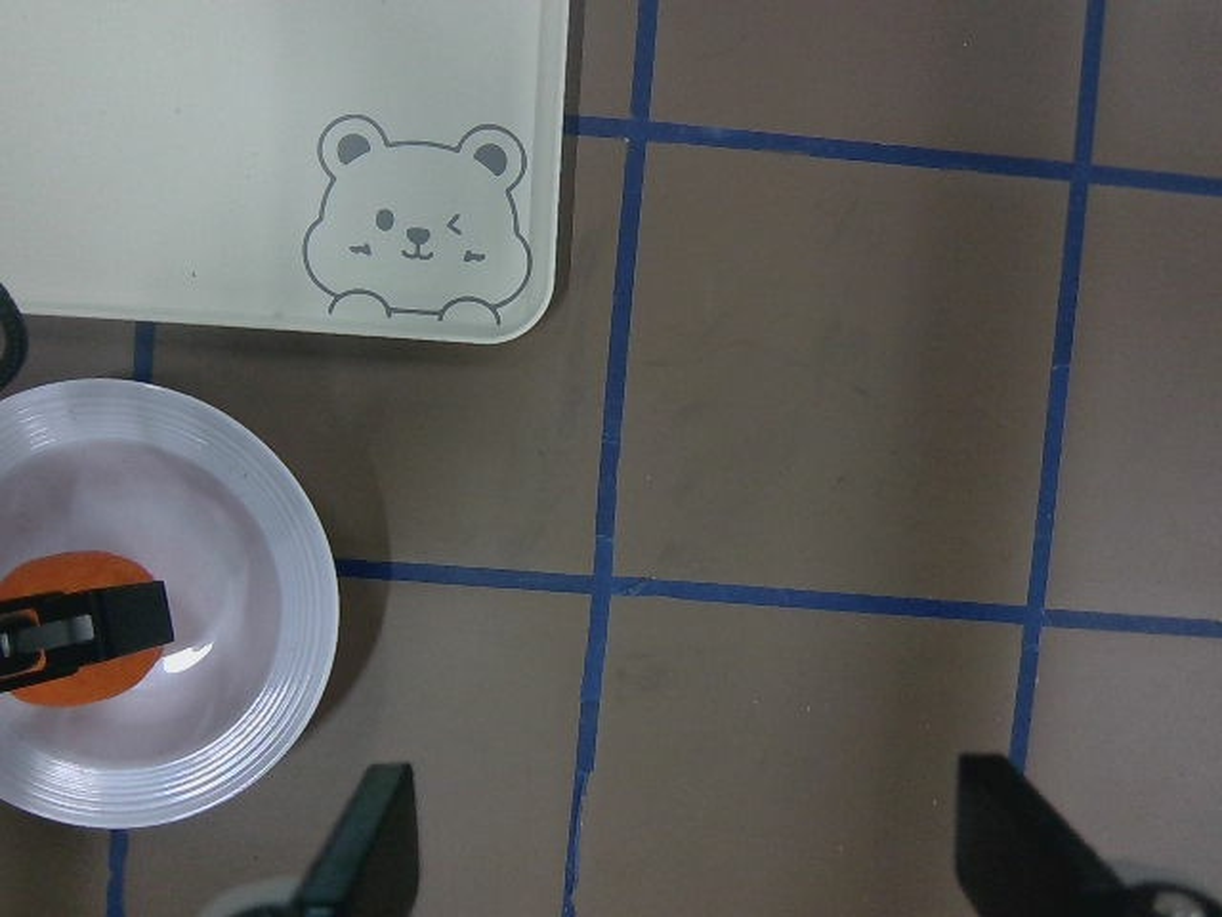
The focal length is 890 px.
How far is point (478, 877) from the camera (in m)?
0.485
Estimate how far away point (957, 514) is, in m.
0.483
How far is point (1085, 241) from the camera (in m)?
0.476
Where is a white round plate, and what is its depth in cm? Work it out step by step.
Position in the image: (128, 469)
Endpoints: (168, 390), (168, 820)
Span in the image = 820 - 390 = 430 px
Physical span ~ 21.5 cm
Distance = focal length * physical span / span in the image = 890 * 21.5 / 430 = 44.5 cm
